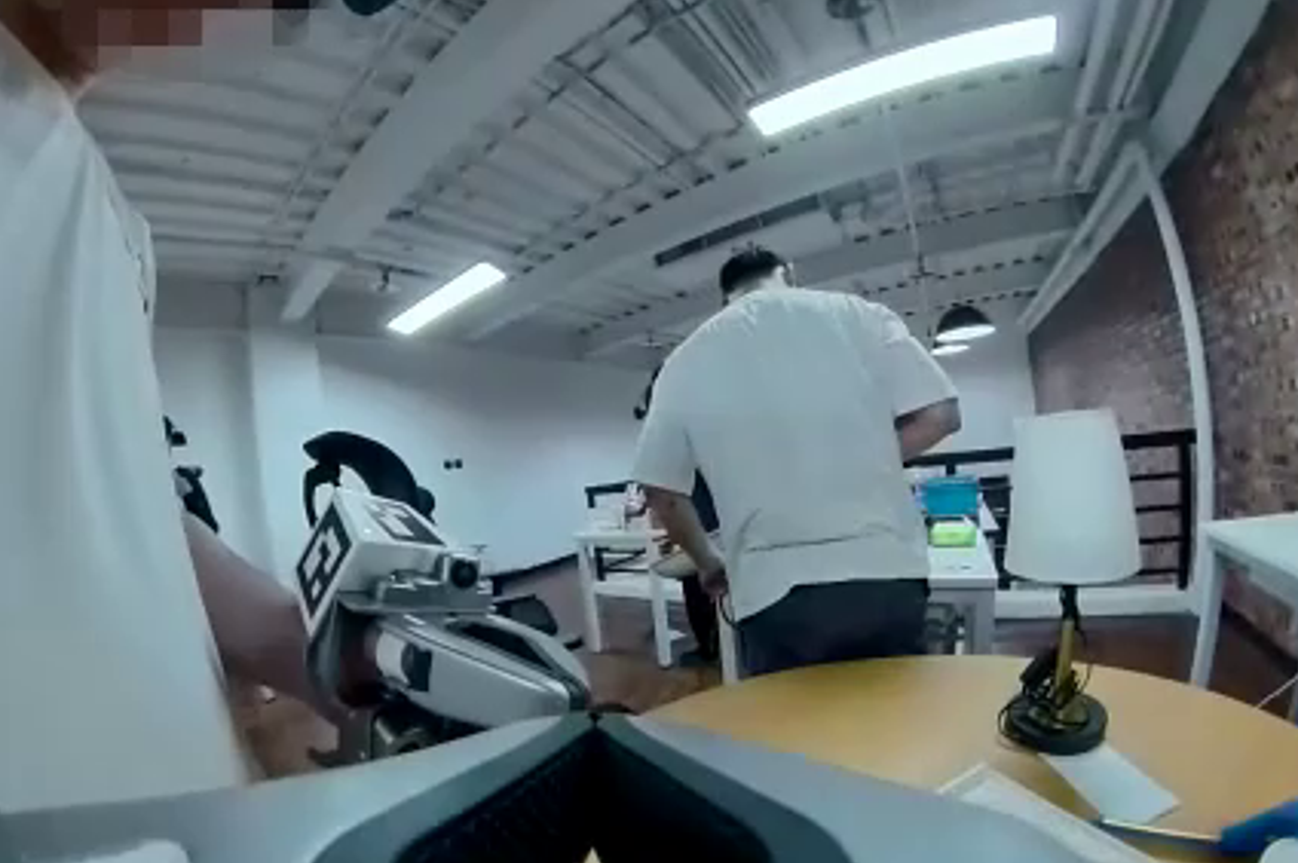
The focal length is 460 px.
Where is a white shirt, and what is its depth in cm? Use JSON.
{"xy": [782, 402], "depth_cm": 81.7}
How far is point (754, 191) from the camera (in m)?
2.79
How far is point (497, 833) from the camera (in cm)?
7.2
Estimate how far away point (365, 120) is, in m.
2.04
